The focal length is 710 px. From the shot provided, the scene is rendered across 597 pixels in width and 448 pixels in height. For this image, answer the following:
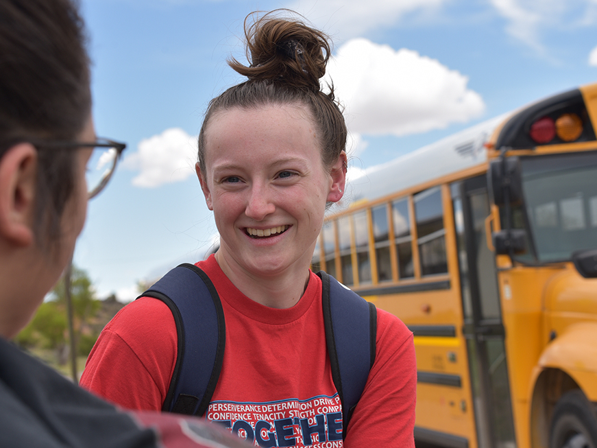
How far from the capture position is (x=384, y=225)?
20.5 ft

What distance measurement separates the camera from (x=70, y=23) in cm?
76

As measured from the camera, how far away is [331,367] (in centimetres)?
155

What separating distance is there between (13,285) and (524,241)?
388cm

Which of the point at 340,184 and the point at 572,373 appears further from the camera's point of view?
the point at 572,373

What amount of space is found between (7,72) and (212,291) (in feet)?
2.96

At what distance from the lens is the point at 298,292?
1688 mm

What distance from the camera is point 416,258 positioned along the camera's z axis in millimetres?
5766

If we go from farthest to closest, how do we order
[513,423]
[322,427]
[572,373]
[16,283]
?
[513,423], [572,373], [322,427], [16,283]

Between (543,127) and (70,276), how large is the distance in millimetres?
14532

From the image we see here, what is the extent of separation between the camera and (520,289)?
4504 millimetres

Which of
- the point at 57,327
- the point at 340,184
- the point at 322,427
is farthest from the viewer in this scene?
the point at 57,327

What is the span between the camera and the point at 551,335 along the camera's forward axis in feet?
14.4

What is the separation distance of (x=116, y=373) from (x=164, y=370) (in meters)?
0.09

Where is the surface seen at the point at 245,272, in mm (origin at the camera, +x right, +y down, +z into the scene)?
(-123, 111, 1641)

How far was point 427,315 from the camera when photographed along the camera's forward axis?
5.67 m

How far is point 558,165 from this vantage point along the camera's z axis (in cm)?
446

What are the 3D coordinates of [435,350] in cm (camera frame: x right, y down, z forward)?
(108, 100, 556)

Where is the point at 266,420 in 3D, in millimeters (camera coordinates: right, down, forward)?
(-64, 403, 1452)

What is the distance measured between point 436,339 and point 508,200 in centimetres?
169

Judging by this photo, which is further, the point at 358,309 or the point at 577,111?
the point at 577,111

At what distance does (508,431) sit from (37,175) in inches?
179

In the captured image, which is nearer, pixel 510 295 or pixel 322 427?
pixel 322 427
